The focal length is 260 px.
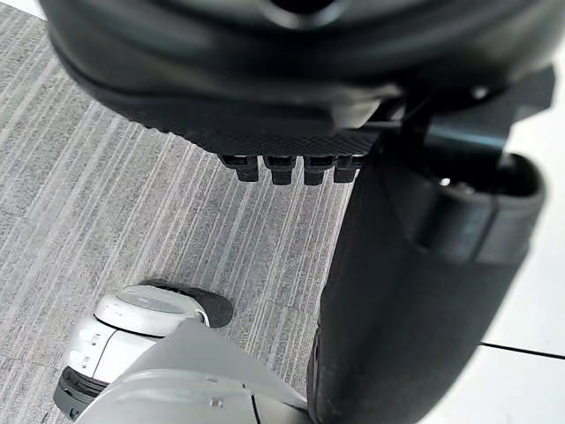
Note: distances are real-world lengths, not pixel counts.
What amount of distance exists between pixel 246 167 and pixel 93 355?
222 millimetres

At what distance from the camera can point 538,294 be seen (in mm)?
244

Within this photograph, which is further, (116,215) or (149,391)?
(116,215)

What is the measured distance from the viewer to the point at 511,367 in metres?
0.244

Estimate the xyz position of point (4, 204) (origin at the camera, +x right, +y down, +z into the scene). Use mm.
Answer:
(-539, -39, 476)

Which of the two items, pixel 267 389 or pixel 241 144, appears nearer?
pixel 241 144

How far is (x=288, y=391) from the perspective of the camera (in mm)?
133

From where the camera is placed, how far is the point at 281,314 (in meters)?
0.591

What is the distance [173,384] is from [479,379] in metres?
0.300

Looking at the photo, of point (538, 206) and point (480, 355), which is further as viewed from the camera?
point (480, 355)

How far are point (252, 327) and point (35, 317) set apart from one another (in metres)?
0.391

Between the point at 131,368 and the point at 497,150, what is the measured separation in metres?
0.189

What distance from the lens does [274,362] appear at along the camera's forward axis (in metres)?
0.566

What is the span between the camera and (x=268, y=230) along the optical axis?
0.617 metres

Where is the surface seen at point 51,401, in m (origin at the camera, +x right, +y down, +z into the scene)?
(-0.423, 0.306, 0.443)

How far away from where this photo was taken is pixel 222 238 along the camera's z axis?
58.3cm

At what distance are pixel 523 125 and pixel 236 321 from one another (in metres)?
0.573

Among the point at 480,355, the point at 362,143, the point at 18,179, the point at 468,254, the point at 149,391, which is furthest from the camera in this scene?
the point at 18,179

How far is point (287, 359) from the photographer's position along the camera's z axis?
0.576 meters

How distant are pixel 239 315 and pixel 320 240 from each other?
0.255 meters

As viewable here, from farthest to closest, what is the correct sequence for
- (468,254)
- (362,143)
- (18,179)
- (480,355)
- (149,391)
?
(18,179) > (480,355) > (149,391) > (362,143) > (468,254)

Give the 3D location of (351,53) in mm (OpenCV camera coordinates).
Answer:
(9, -28, 42)

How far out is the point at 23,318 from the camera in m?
0.455
